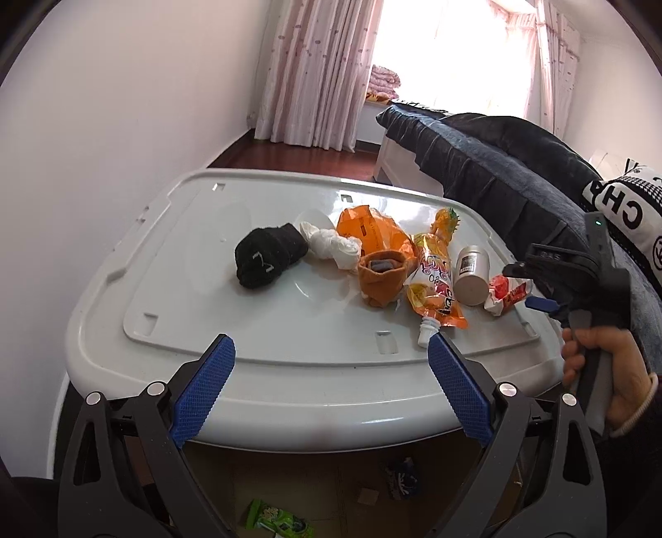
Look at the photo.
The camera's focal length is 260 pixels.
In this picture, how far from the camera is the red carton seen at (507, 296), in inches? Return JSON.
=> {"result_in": 10.2}
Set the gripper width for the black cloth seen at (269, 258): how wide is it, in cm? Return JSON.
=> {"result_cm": 5.2}
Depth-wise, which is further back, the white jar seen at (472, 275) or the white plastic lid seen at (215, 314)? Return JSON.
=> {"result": "white jar"}
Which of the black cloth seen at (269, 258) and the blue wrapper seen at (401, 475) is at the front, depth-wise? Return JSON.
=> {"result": "black cloth"}
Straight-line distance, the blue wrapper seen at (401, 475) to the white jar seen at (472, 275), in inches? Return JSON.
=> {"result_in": 15.0}
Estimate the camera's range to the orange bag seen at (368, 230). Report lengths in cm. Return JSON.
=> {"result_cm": 30.4}
